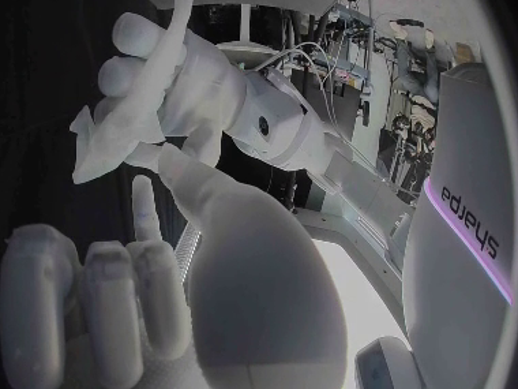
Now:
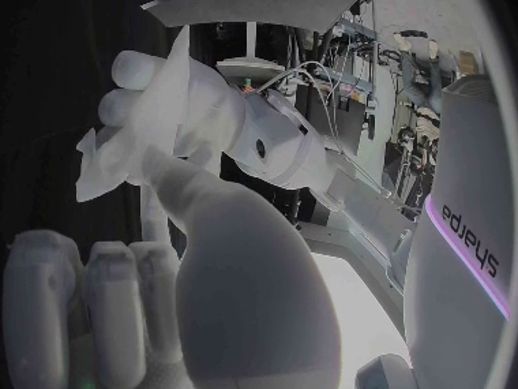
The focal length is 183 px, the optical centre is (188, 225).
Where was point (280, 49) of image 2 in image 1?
[274, 34]
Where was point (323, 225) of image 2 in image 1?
[317, 211]
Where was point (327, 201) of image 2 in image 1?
[325, 183]
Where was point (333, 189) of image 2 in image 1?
[330, 171]
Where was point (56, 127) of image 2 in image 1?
[47, 114]
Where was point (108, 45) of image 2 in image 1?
[99, 29]
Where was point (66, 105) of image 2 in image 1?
[56, 92]
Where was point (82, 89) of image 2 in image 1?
[73, 74]
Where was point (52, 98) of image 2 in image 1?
[42, 85]
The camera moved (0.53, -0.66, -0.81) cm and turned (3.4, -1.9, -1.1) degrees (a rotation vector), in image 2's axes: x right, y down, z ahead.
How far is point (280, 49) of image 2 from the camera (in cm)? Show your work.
Match in image 1: (274, 34)
Lens distortion: too large to triangulate
Depth by eye ~ 125.6 cm
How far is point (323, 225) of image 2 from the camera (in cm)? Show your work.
Match in image 1: (317, 211)
Lens distortion: too large to triangulate
Depth by eye ~ 255.9 cm
